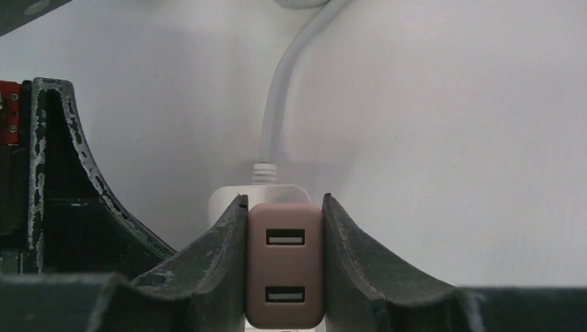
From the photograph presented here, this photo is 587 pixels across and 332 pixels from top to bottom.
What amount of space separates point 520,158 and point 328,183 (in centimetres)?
10.2

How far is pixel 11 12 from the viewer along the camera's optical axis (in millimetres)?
130

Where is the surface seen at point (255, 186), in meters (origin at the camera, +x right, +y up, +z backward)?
(-0.019, -0.010, -0.196)

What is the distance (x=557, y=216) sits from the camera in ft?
0.645

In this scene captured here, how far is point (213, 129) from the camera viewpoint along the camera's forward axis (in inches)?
8.45

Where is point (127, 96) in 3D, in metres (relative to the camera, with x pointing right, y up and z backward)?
(-0.097, 0.040, -0.221)

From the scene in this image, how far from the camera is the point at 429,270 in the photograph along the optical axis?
19.7cm

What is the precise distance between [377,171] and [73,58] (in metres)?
0.191

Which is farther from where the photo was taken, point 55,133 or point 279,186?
point 279,186

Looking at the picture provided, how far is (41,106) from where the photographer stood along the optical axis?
0.116m

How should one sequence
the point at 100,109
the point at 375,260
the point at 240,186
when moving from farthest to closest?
the point at 100,109 → the point at 240,186 → the point at 375,260

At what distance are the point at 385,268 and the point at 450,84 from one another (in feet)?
0.522

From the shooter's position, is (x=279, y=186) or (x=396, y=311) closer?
(x=396, y=311)

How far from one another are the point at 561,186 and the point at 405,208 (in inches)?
3.23

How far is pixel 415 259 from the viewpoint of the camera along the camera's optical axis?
0.650ft

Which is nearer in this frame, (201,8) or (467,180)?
(467,180)

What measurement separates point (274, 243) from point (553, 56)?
193 mm

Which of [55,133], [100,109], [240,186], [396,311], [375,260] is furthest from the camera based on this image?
[100,109]

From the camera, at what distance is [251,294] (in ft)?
0.380

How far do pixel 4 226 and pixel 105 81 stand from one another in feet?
0.432

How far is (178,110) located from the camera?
218mm

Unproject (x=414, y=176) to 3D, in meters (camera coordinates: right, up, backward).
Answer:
(0.065, -0.006, -0.204)

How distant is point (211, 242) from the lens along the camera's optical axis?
0.323 feet
